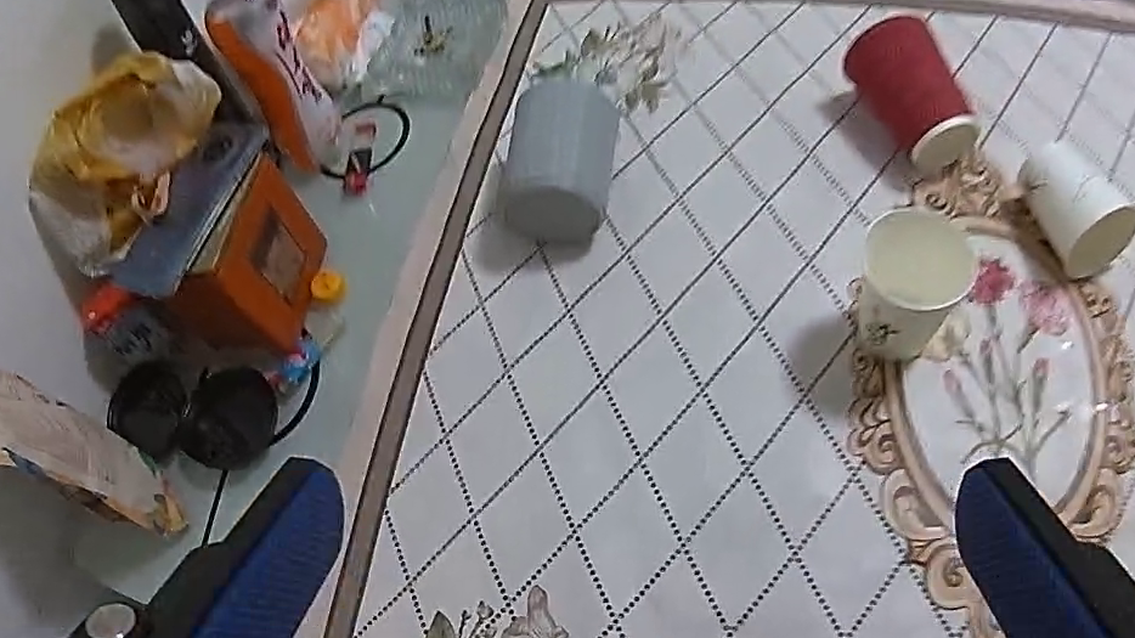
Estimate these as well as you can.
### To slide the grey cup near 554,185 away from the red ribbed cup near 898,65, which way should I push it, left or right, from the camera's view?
Left

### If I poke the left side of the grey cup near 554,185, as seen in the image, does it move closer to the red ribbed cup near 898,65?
Yes

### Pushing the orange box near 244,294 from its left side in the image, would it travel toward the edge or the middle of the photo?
The middle

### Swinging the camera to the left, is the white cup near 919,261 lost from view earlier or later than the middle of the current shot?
Earlier

